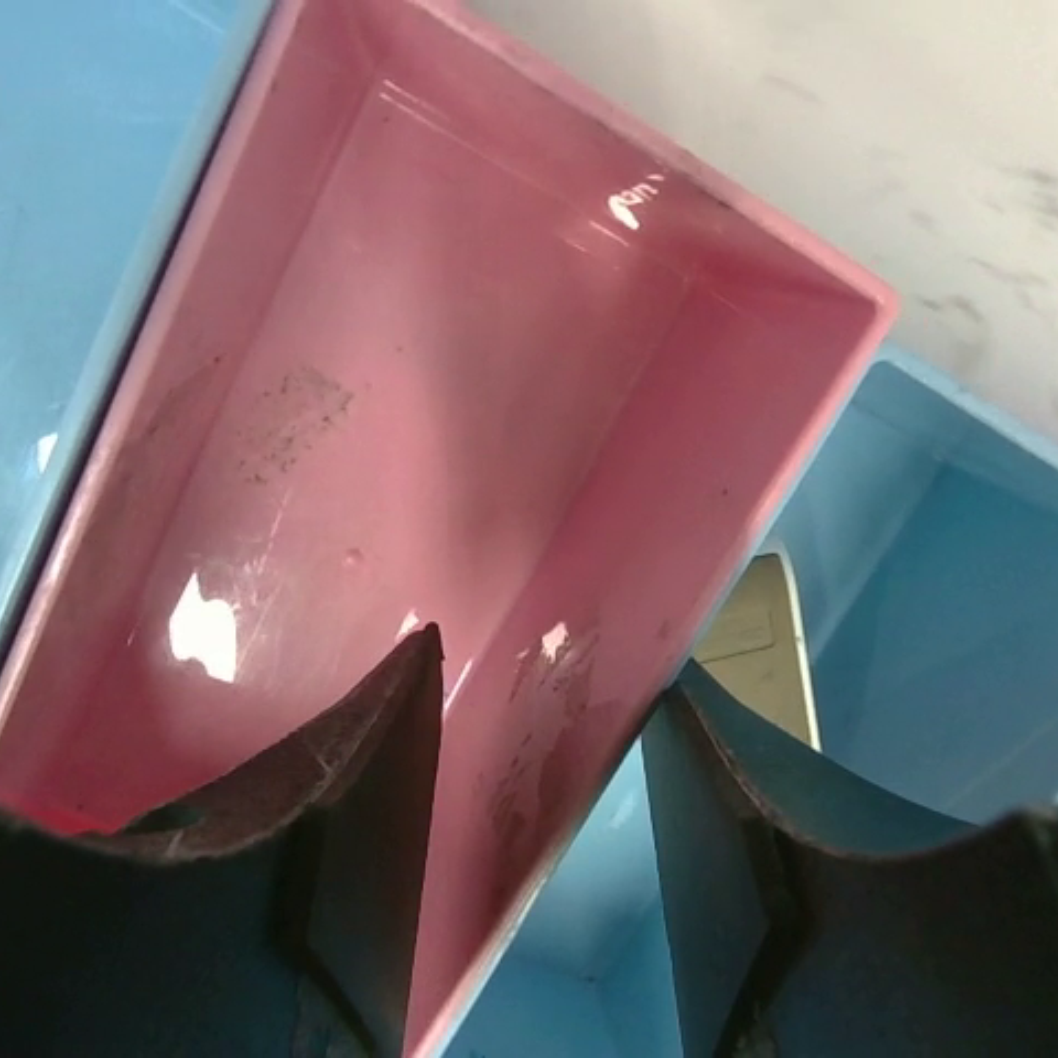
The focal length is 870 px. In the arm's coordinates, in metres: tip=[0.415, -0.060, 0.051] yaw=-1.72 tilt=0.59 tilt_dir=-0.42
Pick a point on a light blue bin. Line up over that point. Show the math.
Light blue bin: pixel (31, 137)
Spot straight below the gripper: (538, 651)
Offset right in the image ≈ -0.080 m
Offset up in the image ≈ 0.085 m
Image right, in the arm's axes = (cos(yaw), sin(yaw)) = (cos(-1.72), sin(-1.72)) = (-0.149, -0.989)
Image up, in the arm's axes = (-sin(yaw), cos(yaw)) = (0.989, -0.149)
Move = offset right · image right + offset up · image up = -0.080 · (-0.149, -0.989) + 0.085 · (0.989, -0.149) = (0.096, 0.066) m
Target = tip + move = (0.415, -0.060) + (0.096, 0.066) = (0.511, 0.006) m
Length of the move = √(0.096² + 0.066²) = 0.116 m
Already lined up (within 0.02 m)? 0.116 ≥ 0.02, so no
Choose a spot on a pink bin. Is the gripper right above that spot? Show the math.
Pink bin: pixel (481, 369)
Spot straight below the gripper: (538, 651)
Offset right in the image ≈ -0.006 m
Offset up in the image ≈ 0.046 m
Image right, in the arm's axes = (cos(yaw), sin(yaw)) = (cos(-1.72), sin(-1.72)) = (-0.149, -0.989)
Image up, in the arm's axes = (-sin(yaw), cos(yaw)) = (0.989, -0.149)
Move = offset right · image right + offset up · image up = -0.006 · (-0.149, -0.989) + 0.046 · (0.989, -0.149) = (0.046, -0.001) m
Target = tip + move = (0.415, -0.060) + (0.046, -0.001) = (0.461, -0.061) m
Length of the move = √(0.046² + (-0.001)²) = 0.046 m
Lined up (within 0.02 m)? 0.046 ≥ 0.02, so no
